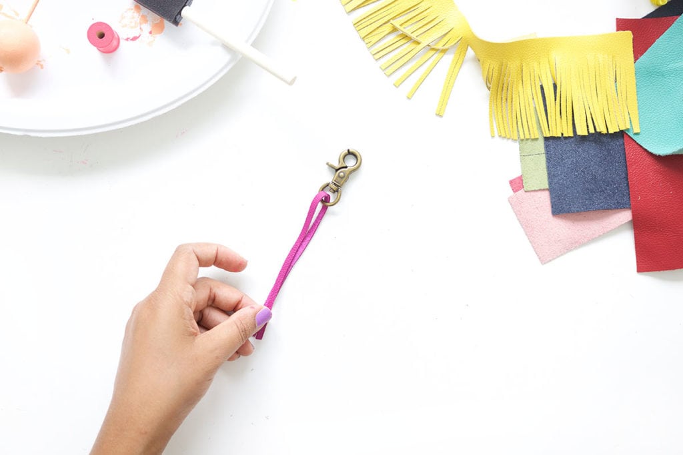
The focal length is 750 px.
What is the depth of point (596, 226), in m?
0.661
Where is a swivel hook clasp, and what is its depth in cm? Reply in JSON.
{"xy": [341, 174], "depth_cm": 65.9}
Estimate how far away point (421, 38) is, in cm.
67.0
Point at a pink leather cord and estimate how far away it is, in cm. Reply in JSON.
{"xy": [296, 250], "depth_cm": 66.0}
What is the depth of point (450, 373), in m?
0.665
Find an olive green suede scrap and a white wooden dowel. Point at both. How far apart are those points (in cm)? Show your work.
Olive green suede scrap: at (533, 164), depth ~ 66.3 cm
White wooden dowel: at (237, 44), depth ~ 62.5 cm
Difference across the image ~ 27.2 cm
Depth difference = 66.3 - 62.5 = 3.8 cm
Straight-line distance = sqrt(difference across the image**2 + depth difference**2) = sqrt(27.2**2 + 3.8**2) = 27.5 cm
